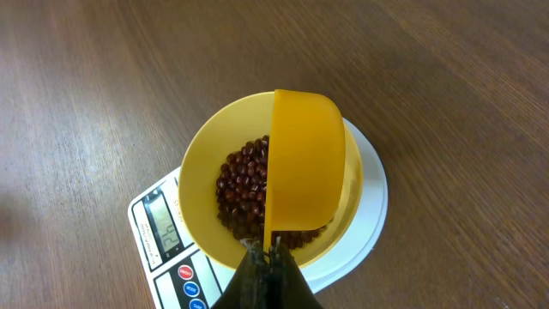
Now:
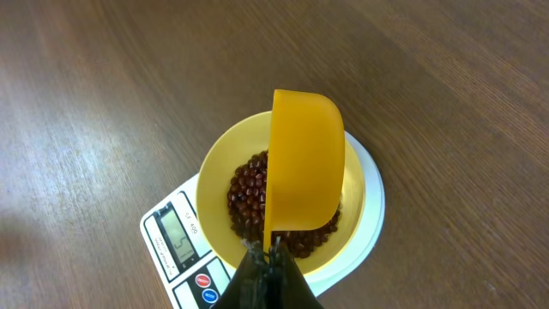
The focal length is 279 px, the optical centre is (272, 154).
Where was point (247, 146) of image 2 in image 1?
[240, 130]
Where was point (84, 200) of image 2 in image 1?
[77, 181]
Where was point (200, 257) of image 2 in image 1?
[185, 247]
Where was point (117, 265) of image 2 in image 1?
[103, 250]
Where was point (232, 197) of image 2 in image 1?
[221, 184]
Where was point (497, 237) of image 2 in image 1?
[513, 249]
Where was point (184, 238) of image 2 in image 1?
[170, 226]
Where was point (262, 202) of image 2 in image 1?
[252, 191]
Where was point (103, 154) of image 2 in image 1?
[100, 136]
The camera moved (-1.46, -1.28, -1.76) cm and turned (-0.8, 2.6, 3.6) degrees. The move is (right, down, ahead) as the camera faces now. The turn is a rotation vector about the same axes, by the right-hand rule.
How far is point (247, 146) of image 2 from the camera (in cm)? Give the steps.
Match in image 1: (240, 130)
Lens distortion: small
With the camera's turn undone = (240, 130) rotated by (0.8, -2.6, -3.6) degrees = (225, 128)
Shift in x = 225 - 247 = -22 px
Pixels from centre = 225 - 272 = -47 px
Depth = (focal length * move right - pixels from centre * move ahead) / shift = (279 * (-1.46) - (-47) * (-1.76)) / (-22) = (-407.34 - 82.72) / (-22) = -490.06 / (-22) = 22.3 cm
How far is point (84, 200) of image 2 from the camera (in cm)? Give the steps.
Match in image 1: (77, 181)
Lens distortion: small
With the camera's turn undone = (77, 181) rotated by (0.8, -2.6, -3.6) degrees = (60, 191)
Shift in x = 60 - 84 = -24 px
Pixels from centre = 60 - 272 = -212 px
Depth = (focal length * move right - pixels from centre * move ahead) / shift = (279 * (-1.46) - (-212) * (-1.76)) / (-24) = (-407.34 - 373.12) / (-24) = -780.46 / (-24) = 32.5 cm
